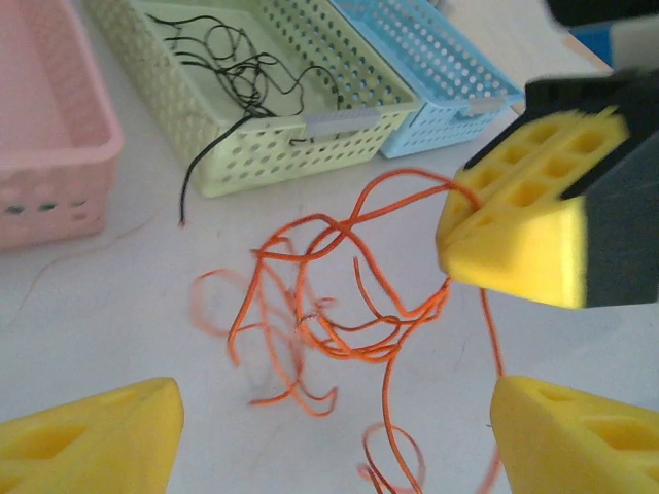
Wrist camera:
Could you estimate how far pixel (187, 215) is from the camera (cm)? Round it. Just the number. 30
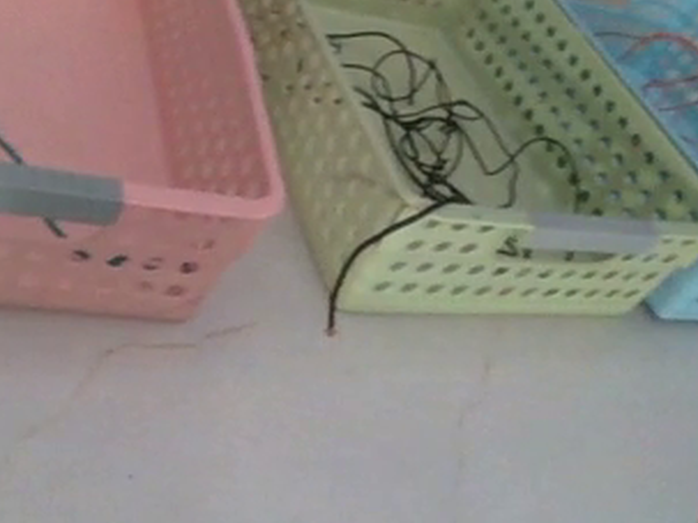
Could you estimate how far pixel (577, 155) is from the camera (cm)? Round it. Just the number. 56
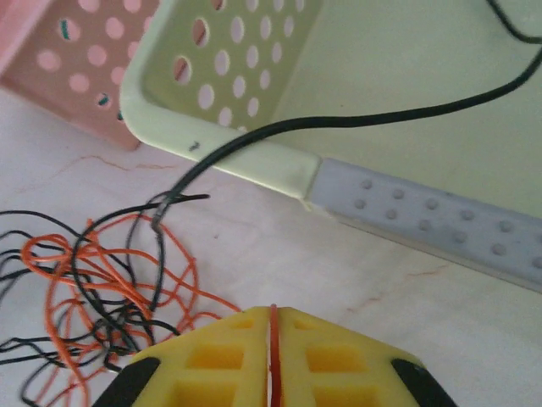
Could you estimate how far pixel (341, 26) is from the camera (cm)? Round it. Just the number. 17
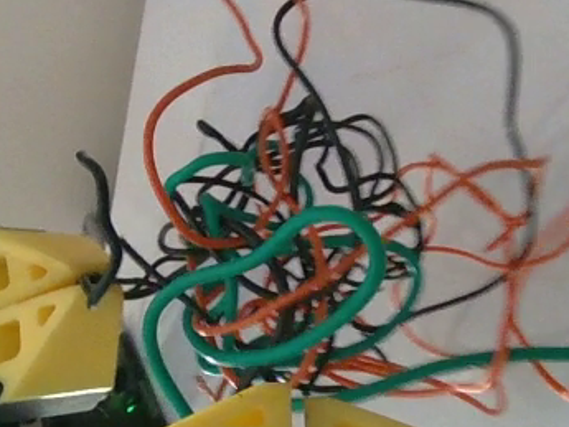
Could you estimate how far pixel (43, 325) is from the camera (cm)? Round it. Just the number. 18
